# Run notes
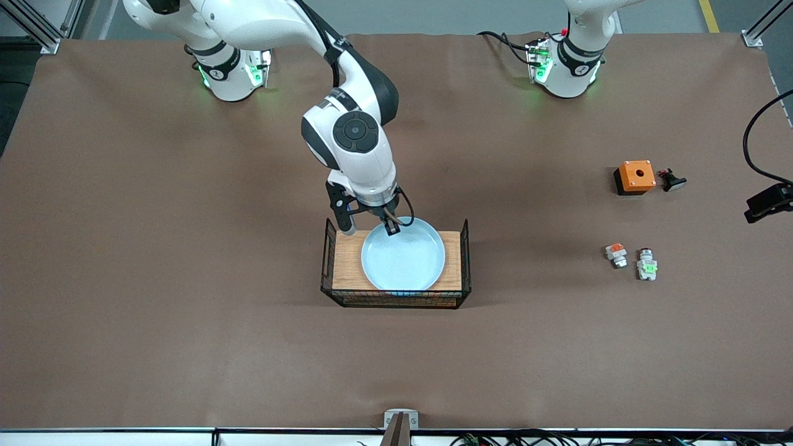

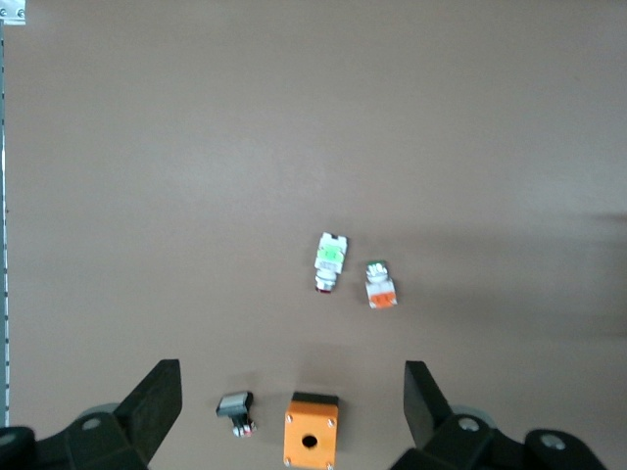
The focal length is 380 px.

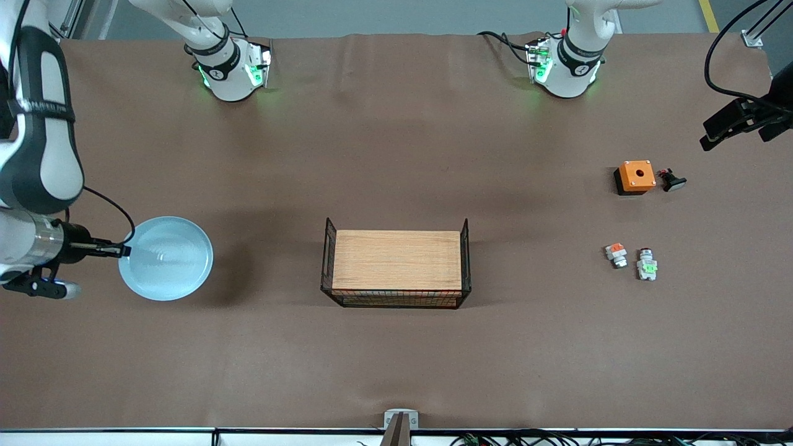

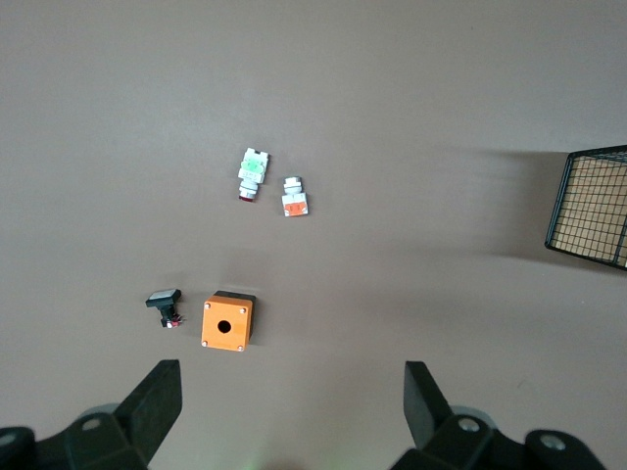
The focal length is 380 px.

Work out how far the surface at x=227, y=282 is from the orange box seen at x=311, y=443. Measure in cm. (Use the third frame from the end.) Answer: 26 cm.
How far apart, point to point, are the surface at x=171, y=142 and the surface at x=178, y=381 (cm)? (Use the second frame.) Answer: 49 cm.
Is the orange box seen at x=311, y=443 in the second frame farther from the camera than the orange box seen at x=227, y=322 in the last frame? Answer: No.
